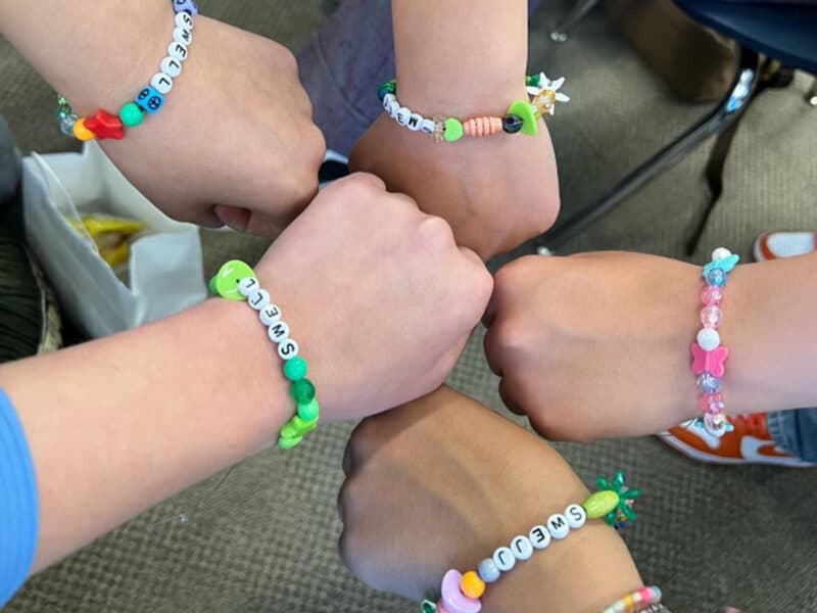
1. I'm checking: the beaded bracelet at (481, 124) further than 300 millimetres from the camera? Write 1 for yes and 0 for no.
1
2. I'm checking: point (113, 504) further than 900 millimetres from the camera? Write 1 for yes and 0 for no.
0
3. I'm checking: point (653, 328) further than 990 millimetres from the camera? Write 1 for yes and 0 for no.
0
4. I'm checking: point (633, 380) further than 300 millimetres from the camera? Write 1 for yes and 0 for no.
1
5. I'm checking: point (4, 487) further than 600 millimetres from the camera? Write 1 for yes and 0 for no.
0
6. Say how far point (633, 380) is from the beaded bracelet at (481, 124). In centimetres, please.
11.9 centimetres
